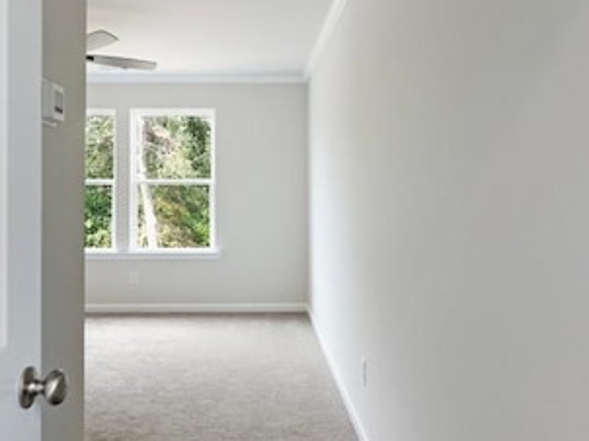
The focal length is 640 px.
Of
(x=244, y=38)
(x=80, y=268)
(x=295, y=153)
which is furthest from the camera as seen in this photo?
(x=295, y=153)

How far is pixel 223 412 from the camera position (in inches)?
138

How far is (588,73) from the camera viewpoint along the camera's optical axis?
0.97 meters

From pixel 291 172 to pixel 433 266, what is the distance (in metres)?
4.48

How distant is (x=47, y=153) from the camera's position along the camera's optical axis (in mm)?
1527

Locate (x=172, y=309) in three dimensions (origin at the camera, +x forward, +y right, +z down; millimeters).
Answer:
(6157, -1186, 845)

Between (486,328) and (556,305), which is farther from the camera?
(486,328)

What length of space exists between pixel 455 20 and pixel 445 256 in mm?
603

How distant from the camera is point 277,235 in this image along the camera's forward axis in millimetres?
6260

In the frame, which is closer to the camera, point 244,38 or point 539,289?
point 539,289

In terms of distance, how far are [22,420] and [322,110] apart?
13.6 ft

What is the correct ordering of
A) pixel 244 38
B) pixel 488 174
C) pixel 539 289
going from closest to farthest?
pixel 539 289 → pixel 488 174 → pixel 244 38

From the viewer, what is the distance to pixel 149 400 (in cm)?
366

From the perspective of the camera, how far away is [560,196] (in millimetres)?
1062

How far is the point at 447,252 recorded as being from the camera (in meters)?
1.69

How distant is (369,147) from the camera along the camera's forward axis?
2.92 m

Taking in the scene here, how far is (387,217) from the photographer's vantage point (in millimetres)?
2523

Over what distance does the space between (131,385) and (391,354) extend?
2.08 meters

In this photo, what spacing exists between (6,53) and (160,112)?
539 cm

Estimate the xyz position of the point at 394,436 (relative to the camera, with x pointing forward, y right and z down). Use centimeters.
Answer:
(239, 36, 78)

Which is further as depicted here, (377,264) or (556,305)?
(377,264)

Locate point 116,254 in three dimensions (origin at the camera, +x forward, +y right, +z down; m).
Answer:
(6.10, -1.73, 0.32)

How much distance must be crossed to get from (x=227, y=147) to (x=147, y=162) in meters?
0.80
